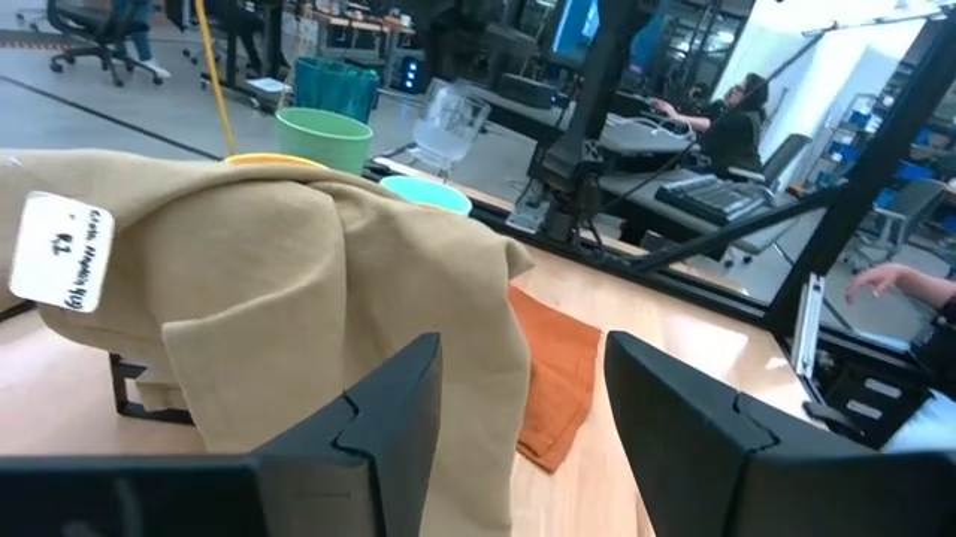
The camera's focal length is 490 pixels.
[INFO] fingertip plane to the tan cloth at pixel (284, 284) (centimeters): 11
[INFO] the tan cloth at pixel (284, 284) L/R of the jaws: left
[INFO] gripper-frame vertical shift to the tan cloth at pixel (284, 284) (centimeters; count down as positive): 3
